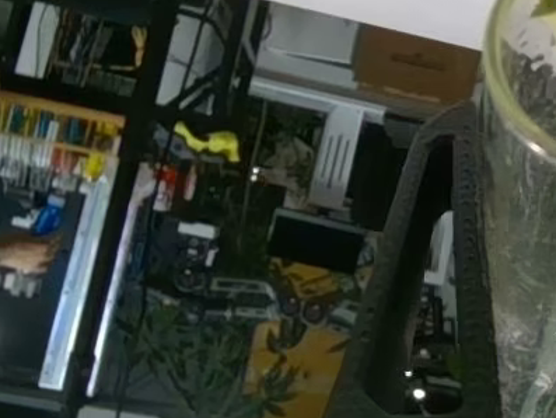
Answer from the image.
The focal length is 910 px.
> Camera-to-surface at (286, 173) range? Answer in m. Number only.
2.99
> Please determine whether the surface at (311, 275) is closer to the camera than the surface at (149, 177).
No.
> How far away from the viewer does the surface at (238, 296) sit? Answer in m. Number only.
2.71
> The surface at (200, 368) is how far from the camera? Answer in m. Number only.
3.92
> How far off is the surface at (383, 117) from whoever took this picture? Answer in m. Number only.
3.03
